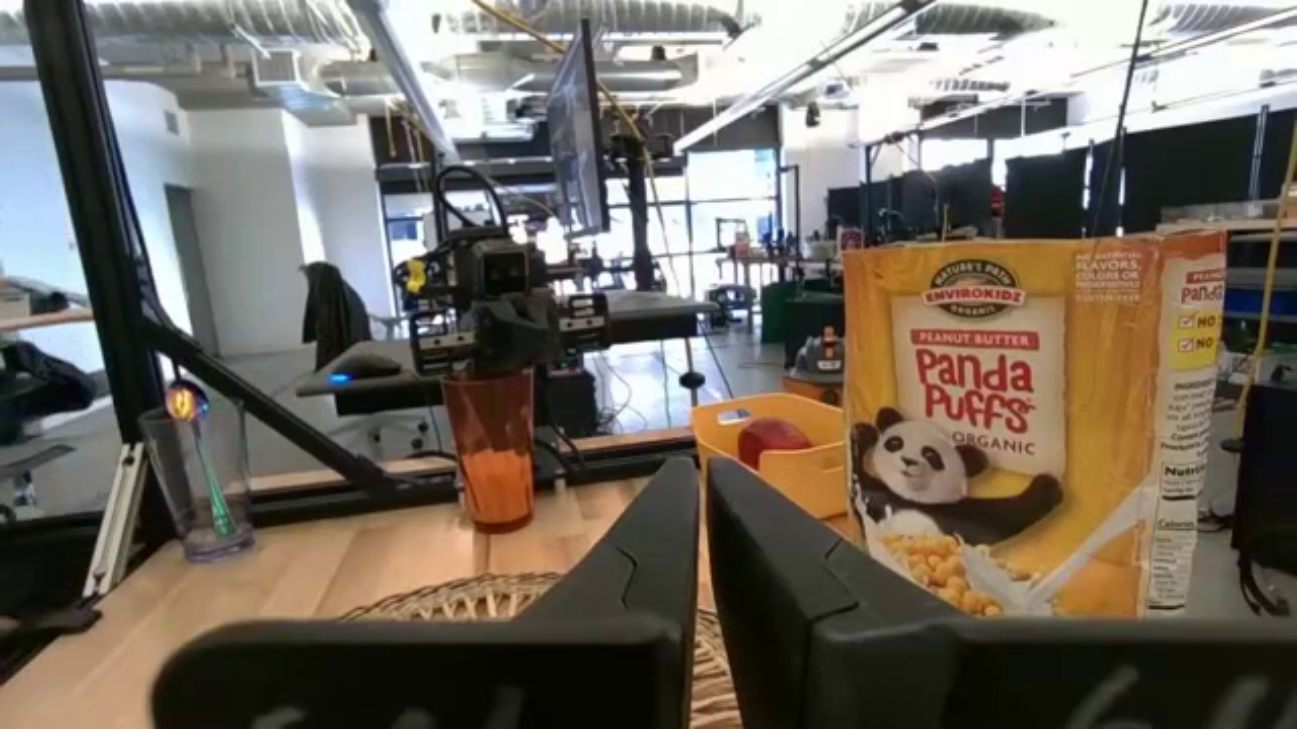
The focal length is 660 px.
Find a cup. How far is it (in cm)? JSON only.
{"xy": [489, 446], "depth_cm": 63.2}
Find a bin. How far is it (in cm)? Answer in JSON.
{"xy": [813, 464], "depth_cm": 60.9}
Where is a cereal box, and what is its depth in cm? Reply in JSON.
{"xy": [1006, 418], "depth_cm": 35.0}
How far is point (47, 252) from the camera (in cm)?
409.0
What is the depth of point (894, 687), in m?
0.049
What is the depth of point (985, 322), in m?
0.340
